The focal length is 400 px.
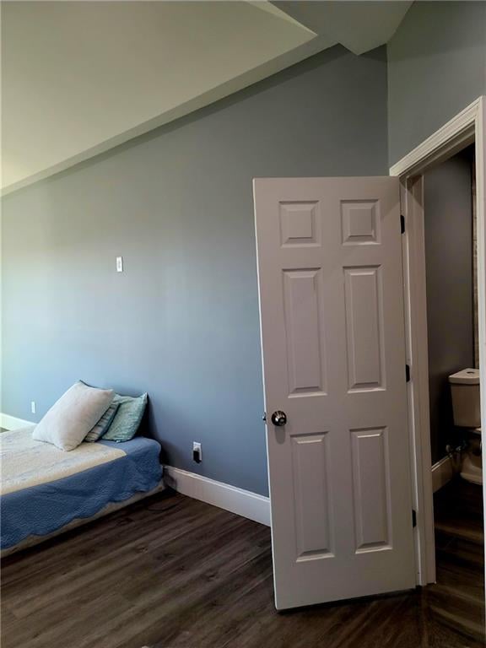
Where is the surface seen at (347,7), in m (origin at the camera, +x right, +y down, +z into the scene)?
(0.44, -1.33, 1.68)

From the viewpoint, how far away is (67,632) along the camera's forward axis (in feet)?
5.93

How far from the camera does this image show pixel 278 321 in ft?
6.01

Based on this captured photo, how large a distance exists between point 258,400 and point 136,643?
4.48ft

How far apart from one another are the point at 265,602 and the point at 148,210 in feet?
8.90

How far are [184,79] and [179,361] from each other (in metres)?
1.88

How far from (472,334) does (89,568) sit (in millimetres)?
3389

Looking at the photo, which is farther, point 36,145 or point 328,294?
point 36,145

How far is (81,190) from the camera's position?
3.74m

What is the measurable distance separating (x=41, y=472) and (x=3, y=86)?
8.11 ft

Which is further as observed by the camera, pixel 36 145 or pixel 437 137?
pixel 36 145

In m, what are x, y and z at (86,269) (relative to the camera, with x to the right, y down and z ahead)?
(-1.47, -0.51, 3.76)

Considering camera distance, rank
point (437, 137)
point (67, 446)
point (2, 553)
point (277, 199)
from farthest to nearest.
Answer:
point (67, 446), point (2, 553), point (277, 199), point (437, 137)

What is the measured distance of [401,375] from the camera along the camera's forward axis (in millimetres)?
1908

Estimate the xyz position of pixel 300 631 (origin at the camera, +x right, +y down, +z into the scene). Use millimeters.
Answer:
(251, 1336, 1736)

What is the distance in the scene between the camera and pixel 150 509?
2912 mm

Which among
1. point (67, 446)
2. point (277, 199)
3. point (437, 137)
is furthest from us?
point (67, 446)

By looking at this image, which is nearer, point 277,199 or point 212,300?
point 277,199

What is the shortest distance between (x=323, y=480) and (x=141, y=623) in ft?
3.46

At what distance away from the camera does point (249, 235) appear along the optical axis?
8.51ft

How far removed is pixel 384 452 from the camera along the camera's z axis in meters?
1.91

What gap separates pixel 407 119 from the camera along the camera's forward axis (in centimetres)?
181

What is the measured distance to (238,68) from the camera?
230 centimetres
